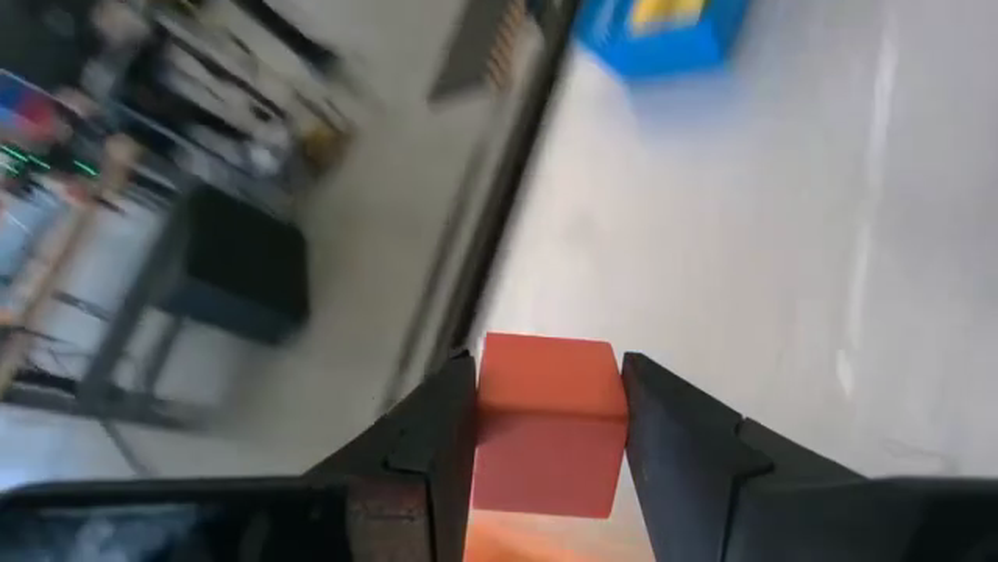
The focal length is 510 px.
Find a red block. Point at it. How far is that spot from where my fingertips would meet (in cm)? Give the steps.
Where the fingertips would meet: at (550, 374), depth ≈ 11.0 cm
Red block: at (552, 400), depth ≈ 10.0 cm
Forward = object depth - fingertip depth = 10.0 - 11.0 = -1.0 cm
Right of the fingertips ≈ 0.0 cm
Down from the fingertips ≈ 0.4 cm
Total distance = sqrt(forward^2 + right^2 + down^2) = sqrt((-1.0)^2 + 0.0^2 + 0.4^2) = 1.1 cm
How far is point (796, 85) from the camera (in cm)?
32.2
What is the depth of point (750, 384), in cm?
27.1
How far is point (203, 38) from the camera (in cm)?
275.2
